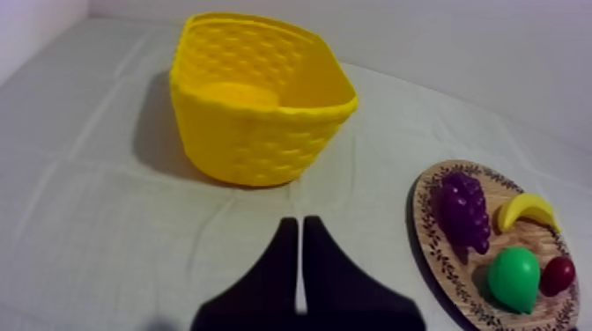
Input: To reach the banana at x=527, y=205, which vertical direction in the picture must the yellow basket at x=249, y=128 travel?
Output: down
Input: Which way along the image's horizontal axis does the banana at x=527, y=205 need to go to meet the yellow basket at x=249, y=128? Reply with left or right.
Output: left
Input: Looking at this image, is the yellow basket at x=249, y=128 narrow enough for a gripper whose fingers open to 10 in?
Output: yes
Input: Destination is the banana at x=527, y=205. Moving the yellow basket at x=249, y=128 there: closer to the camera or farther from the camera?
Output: farther
